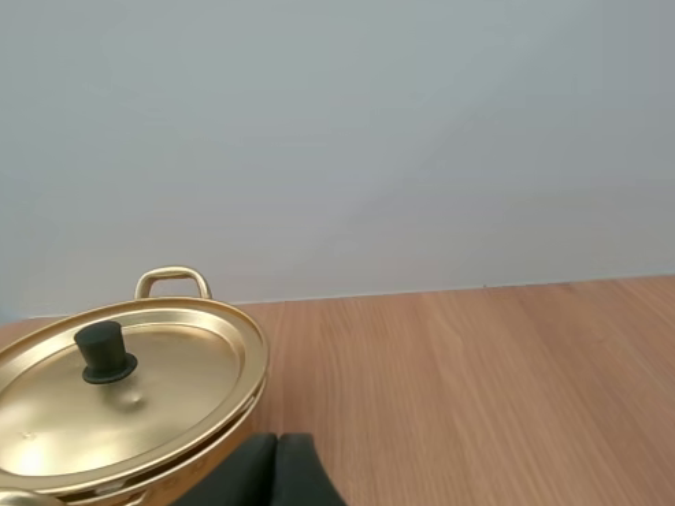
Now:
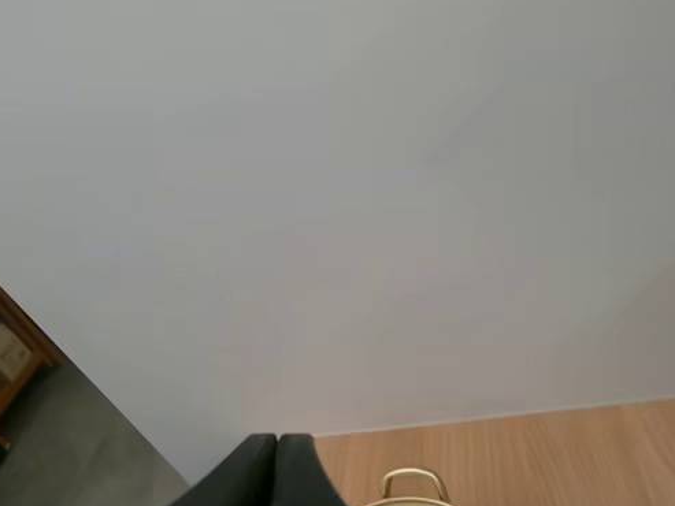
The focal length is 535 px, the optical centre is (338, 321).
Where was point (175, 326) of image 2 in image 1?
out of view
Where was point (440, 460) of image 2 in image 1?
hidden
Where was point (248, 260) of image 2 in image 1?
[27, 16]
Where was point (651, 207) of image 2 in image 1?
[451, 33]
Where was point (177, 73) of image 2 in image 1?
out of view
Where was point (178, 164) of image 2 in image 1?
out of view
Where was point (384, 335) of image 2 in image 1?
[179, 161]
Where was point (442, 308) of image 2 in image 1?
[246, 130]
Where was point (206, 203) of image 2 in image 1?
out of view
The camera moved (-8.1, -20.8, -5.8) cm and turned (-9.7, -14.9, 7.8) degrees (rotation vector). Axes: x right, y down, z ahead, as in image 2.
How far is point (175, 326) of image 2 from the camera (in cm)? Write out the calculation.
Match in image 1: out of view, so can't triangulate
Depth: about 51.0 cm
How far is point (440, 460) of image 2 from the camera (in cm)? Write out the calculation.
Match in image 1: hidden, so can't triangulate
Depth: about 53.2 cm
